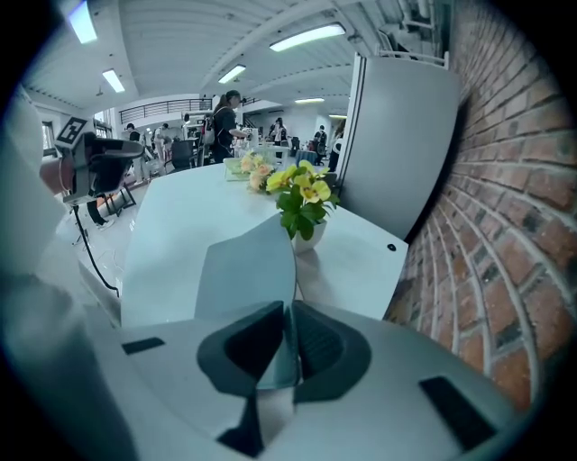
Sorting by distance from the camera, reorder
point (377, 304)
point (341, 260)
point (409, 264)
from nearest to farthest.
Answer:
1. point (377, 304)
2. point (341, 260)
3. point (409, 264)

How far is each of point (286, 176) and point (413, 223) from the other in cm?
79.0

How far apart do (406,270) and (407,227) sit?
0.246 metres

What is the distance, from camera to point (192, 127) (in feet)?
9.443

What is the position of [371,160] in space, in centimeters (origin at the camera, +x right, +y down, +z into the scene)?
(44.8, -39.3, 62.4)

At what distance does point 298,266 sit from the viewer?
0.235 metres

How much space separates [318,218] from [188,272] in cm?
23.0

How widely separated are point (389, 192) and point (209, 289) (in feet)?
2.806

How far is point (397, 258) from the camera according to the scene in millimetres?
270

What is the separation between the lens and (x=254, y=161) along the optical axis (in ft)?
1.358

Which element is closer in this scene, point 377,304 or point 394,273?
point 377,304

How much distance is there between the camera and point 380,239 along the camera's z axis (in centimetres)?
32.1

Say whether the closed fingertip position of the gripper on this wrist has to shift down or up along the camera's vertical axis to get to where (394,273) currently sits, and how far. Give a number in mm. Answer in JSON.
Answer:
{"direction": "down", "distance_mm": 31}

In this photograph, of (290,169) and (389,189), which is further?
(389,189)

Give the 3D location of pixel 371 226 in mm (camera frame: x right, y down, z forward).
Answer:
(246, -19, 370)

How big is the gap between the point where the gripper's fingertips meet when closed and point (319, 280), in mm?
126

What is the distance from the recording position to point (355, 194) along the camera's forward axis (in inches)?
30.56

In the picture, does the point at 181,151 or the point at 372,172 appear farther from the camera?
the point at 181,151

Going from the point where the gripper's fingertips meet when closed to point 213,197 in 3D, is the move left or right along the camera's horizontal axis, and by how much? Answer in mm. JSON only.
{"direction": "left", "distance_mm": 261}

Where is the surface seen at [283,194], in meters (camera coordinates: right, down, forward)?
(-0.009, -0.057, 0.196)

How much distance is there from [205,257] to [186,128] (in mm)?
4902

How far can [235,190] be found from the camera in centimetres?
49.3

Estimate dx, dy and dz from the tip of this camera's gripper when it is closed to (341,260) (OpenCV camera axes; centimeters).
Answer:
(10.9, 0.2, 14.9)

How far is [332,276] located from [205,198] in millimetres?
467

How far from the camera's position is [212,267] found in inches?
7.83

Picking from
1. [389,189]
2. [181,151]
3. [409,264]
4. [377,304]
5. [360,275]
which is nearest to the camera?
[377,304]

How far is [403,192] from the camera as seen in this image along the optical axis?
1.885ft
